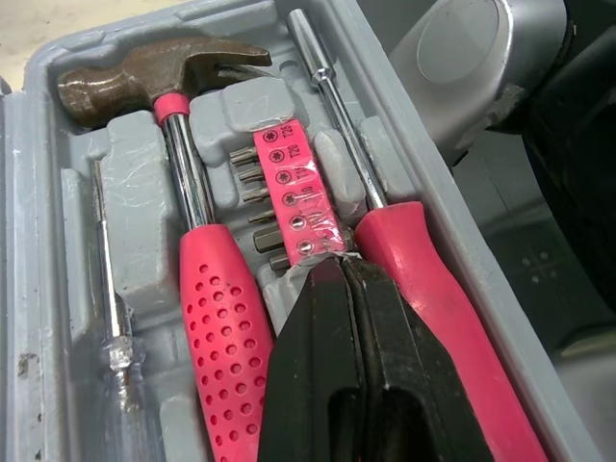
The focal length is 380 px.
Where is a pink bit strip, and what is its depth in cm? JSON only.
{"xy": [286, 183], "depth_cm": 11.1}
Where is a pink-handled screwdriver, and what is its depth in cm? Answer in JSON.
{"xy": [424, 297], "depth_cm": 9.1}
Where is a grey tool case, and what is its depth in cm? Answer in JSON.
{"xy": [24, 288], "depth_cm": 9.9}
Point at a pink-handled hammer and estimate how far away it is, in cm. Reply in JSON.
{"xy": [196, 206], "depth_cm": 11.2}
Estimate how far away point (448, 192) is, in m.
0.104
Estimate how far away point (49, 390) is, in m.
0.089
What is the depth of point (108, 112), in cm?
13.1
